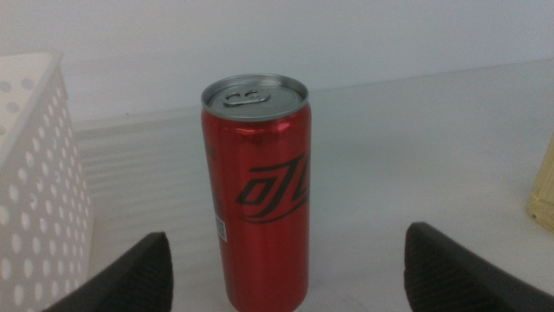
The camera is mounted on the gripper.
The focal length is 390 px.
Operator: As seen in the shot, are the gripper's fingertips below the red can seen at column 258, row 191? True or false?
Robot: True.
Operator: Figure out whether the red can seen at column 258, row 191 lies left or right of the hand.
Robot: Left for the red can seen at column 258, row 191.
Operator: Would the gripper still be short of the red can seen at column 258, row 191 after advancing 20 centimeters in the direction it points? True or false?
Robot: False.
